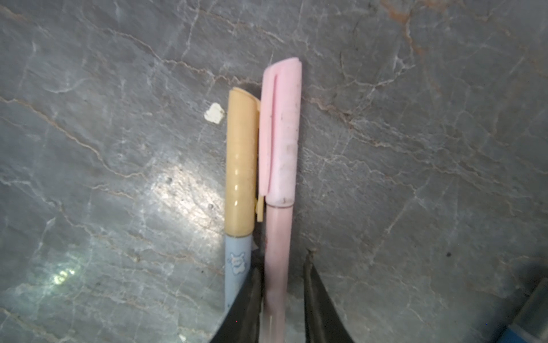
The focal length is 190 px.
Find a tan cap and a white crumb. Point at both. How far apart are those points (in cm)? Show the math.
Tan cap: pixel (242, 166), depth ≈ 8.0 cm
White crumb: pixel (213, 113), depth ≈ 8.9 cm
Offset across the image ≈ 2.7 cm
Depth offset = 8.9 − 8.0 = 0.9 cm
Distance = √(offset across the image² + depth offset²) = √(2.7² + 0.9²) = 2.8 cm
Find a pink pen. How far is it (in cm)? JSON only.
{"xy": [277, 238], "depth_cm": 8.4}
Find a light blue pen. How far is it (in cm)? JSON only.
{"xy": [237, 267], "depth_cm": 8.6}
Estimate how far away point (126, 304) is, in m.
0.097
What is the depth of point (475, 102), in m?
0.092
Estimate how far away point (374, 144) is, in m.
0.092
